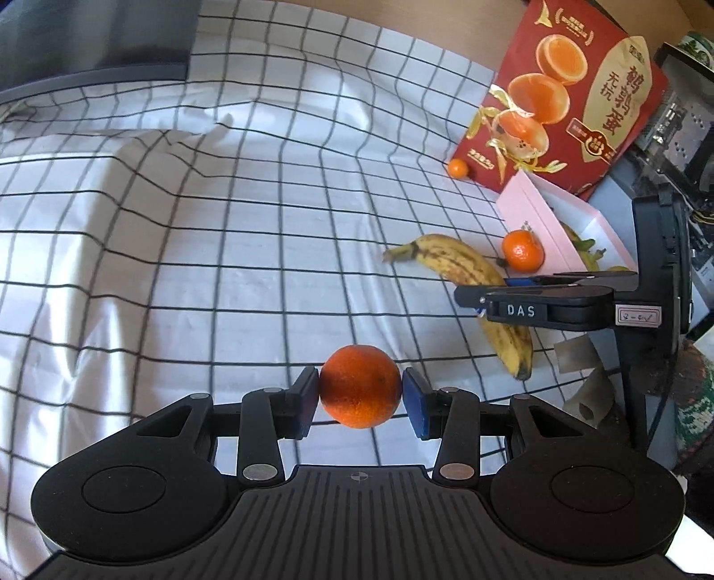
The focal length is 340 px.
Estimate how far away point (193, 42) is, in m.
0.203
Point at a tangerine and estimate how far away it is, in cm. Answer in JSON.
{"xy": [360, 381], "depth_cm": 13.2}
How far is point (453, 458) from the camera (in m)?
0.066
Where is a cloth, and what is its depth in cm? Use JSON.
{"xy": [194, 236], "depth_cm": 23.5}
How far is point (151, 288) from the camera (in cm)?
19.7
